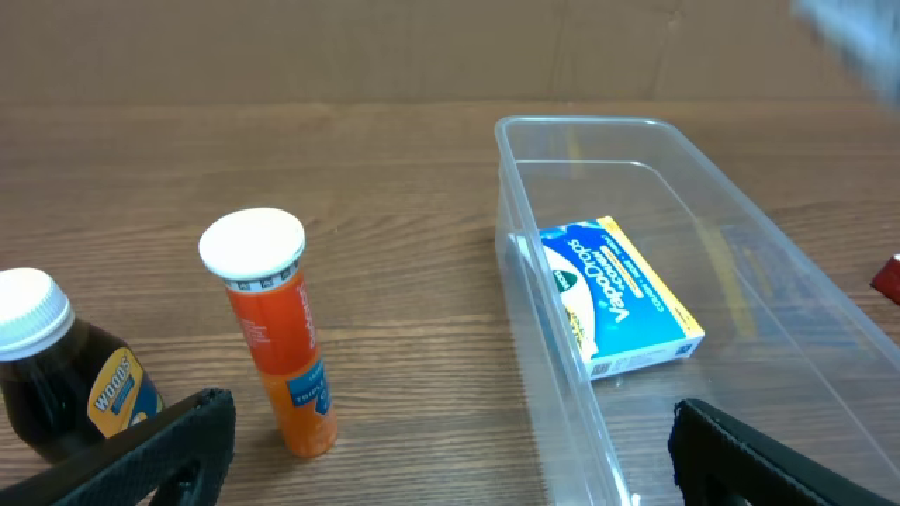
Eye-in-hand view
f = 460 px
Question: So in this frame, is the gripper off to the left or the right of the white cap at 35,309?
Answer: Right

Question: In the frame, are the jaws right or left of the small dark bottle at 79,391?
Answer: Right

